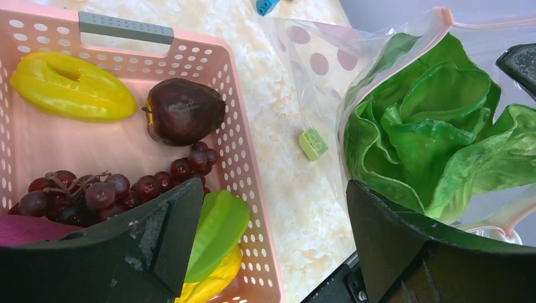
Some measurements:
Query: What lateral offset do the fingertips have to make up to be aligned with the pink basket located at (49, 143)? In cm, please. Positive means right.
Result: -21.5
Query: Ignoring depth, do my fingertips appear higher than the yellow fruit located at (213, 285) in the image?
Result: yes
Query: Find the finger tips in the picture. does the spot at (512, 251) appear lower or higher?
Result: lower
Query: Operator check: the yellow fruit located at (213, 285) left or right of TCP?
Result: left
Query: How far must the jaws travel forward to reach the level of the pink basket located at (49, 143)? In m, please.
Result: 0.092
